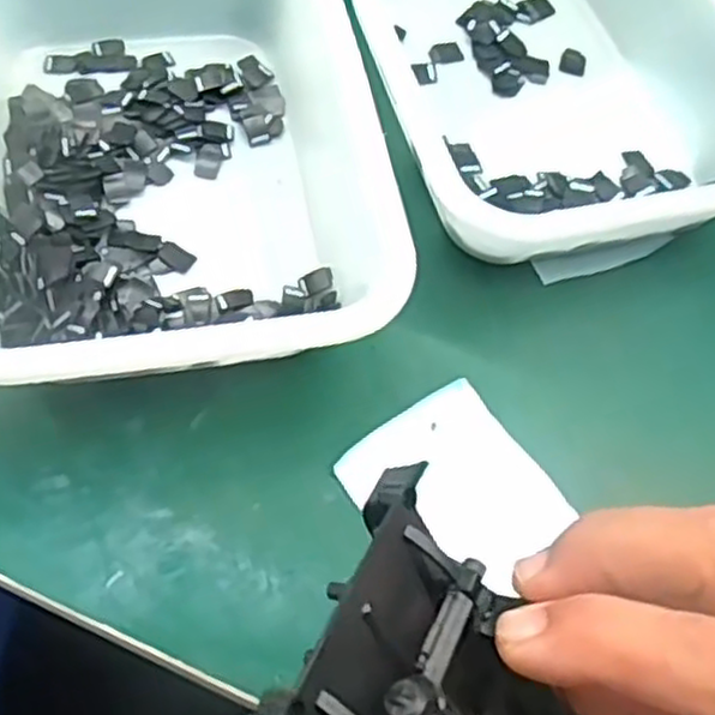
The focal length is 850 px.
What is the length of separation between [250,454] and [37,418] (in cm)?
8.6

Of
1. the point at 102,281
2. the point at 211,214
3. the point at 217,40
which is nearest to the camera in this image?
the point at 102,281

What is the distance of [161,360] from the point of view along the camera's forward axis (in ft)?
1.054

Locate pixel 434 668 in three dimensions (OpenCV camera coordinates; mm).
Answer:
(15, 62, 177)

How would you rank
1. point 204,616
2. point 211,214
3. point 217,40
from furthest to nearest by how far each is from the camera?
point 217,40 > point 211,214 > point 204,616

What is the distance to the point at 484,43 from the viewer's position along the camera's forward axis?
466mm

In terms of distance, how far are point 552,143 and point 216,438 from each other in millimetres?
233

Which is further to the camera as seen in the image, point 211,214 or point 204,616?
point 211,214

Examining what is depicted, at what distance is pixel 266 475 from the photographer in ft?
1.118

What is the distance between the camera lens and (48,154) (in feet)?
1.255

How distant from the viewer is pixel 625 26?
0.471 metres

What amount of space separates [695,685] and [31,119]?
0.363 m

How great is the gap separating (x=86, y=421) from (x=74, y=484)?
0.025 m

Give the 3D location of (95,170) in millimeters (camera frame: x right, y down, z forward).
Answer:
(-123, -87, 386)

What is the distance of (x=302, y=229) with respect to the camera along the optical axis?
394 millimetres

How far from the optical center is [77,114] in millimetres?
401

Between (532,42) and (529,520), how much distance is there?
27.2 cm

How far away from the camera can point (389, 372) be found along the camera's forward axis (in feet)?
1.224

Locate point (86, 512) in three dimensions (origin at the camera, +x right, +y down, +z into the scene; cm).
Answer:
(-10.3, 5.9, 32.4)

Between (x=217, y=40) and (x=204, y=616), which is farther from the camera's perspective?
(x=217, y=40)

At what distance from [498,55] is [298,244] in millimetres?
172

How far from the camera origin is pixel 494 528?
0.353 m

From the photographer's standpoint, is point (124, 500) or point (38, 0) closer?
point (124, 500)
